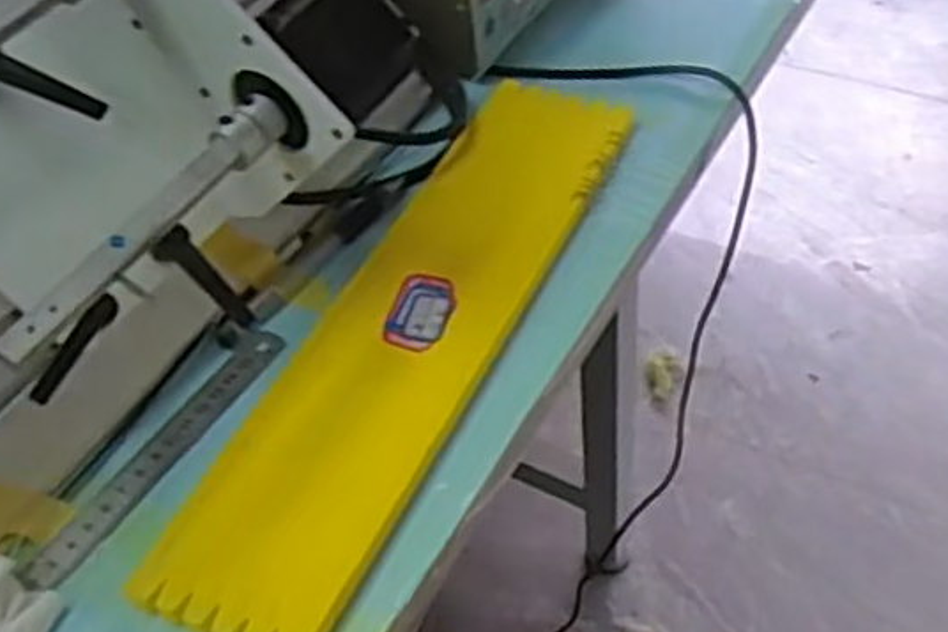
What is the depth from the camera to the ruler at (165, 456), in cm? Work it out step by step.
Opposite edges: (267, 330), (32, 589)
True size parallel to the image plane: about 15.5 cm
Size in pixels = sqrt((267 - 32)^2 + (589 - 330)^2) = 350 px
Focal length: about 1070 px
Depth = focal length * true size / size in pixels = 1070 * 15.5 / 350 = 47.4 cm
